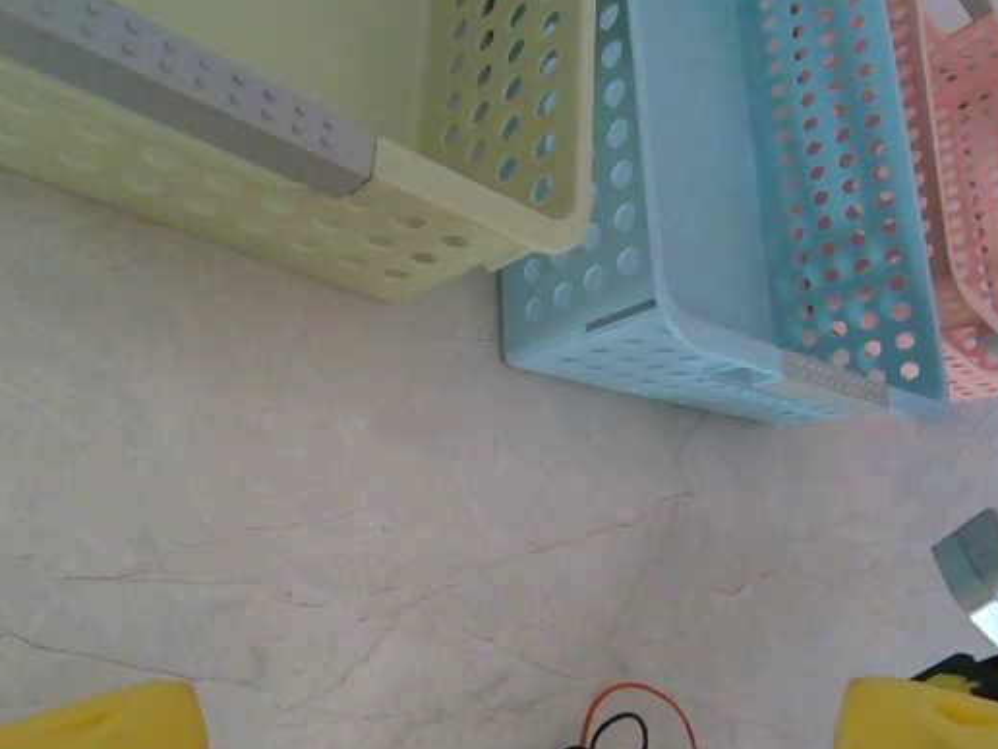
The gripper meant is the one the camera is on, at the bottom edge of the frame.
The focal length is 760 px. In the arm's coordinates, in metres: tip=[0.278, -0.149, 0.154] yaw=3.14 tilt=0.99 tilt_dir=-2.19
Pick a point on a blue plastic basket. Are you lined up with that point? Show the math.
Blue plastic basket: pixel (745, 279)
Going straight down, the gripper lands at: (162, 694)
Offset right in the picture ~ 0.268 m
Offset up in the picture ~ 0.202 m
Picture right, in the arm's axes = (cos(yaw), sin(yaw)) = (cos(3.14), sin(3.14)) = (-1.000, 0.002)
Picture up, in the arm's axes = (-sin(yaw), cos(yaw)) = (-0.002, -1.000)
Move = offset right * picture right + offset up * picture up = 0.268 * (-1.000, 0.002) + 0.202 * (-0.002, -1.000) = (-0.268, -0.201) m
Target = tip + move = (0.278, -0.149) + (-0.268, -0.201) = (0.010, -0.350) m
Length of the move = sqrt((-0.268)**2 + (-0.201)**2) = 0.335 m
Lined up (within 0.02 m)? 0.335 >= 0.02, so no
